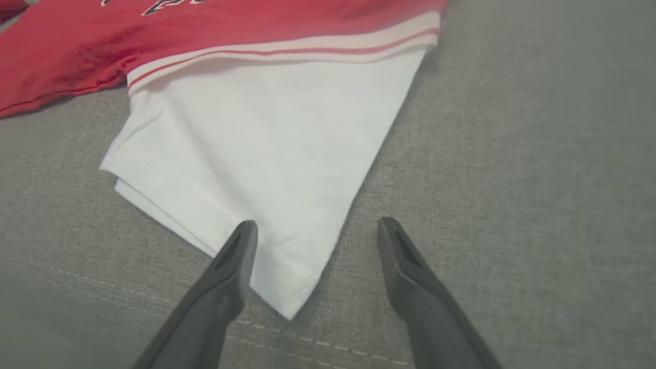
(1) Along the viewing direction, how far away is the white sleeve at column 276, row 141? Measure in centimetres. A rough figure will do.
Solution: Roughly 13 centimetres.
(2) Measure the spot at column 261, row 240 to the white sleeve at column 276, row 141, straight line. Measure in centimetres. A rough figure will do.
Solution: Roughly 4 centimetres.
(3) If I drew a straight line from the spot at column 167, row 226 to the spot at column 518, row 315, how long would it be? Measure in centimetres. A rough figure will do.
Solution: Roughly 13 centimetres.
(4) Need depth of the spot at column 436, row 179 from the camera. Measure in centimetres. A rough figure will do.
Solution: Roughly 11 centimetres.
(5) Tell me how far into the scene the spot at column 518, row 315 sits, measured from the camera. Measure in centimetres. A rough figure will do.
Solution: Roughly 9 centimetres.
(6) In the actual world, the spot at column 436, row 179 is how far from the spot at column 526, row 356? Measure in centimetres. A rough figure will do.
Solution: Roughly 6 centimetres.
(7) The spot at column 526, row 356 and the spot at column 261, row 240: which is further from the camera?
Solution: The spot at column 261, row 240.
